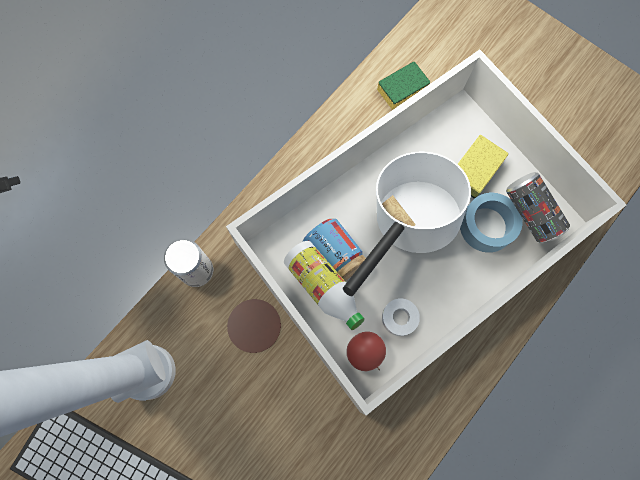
The distance of the jar at [336, 247] from the bottle at [322, 283] is about 92 millimeters.
Looking through the camera, the spot at pixel [495, 190] is about 1106 millimeters away.
The camera is separated from the spot at pixel [234, 172] by 1856 millimeters.
The 3D distance between the spot at pixel [87, 32] and the spot at pixel [234, 172] comes to 787 millimeters.
Depth comparison of the spot at pixel [398, 69] and the bottle at [322, 283]: the farther is the spot at pixel [398, 69].
The depth of the jar at [336, 247] is 985 millimeters.
